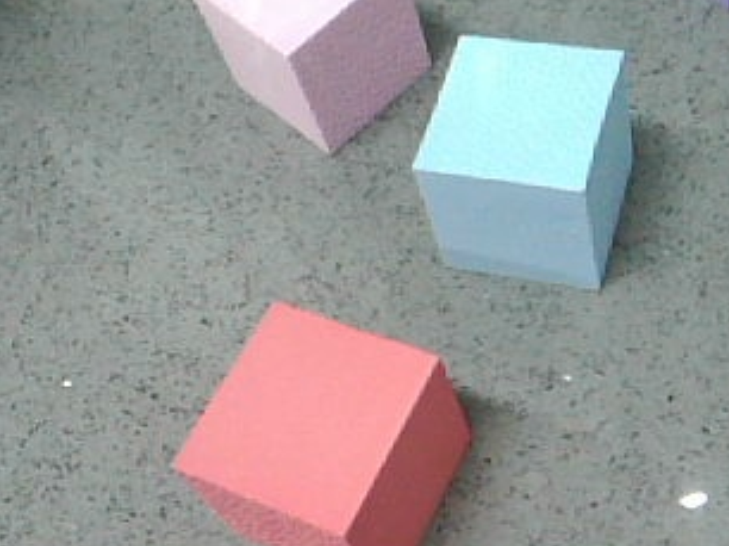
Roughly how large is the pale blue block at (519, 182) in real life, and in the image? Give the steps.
Physical span: about 8.3 cm
Edges: (505, 274), (541, 43)
Span in the image = sqrt((541 - 505)^2 + (274 - 43)^2) = 234 px
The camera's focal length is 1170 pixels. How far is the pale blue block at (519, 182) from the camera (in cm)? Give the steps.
Distance from the camera = focal length * physical span / span in the image = 1170 * 8.3 / 234 = 41.5 cm
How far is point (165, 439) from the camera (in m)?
0.423
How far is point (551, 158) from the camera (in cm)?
38.2
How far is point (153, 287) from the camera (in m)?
0.458
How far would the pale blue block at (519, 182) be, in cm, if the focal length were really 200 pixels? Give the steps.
Distance from the camera = focal length * physical span / span in the image = 200 * 8.3 / 234 = 7.1 cm
